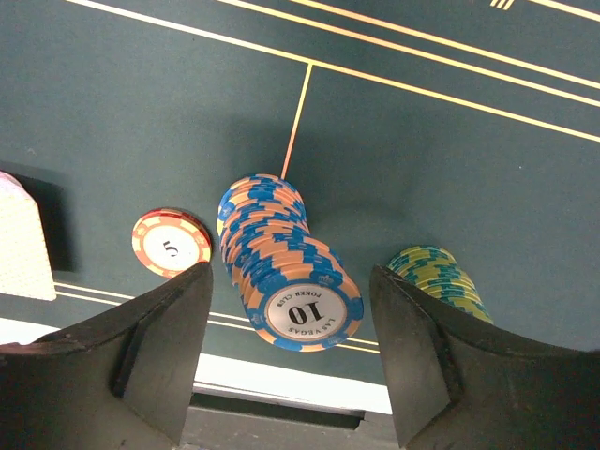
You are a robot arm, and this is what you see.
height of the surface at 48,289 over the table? 1.9 cm.
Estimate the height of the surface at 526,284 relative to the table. 0.0 cm.
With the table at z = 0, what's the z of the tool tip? 4.0 cm.
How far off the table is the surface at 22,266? 1.9 cm.
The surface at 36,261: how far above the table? 1.9 cm.
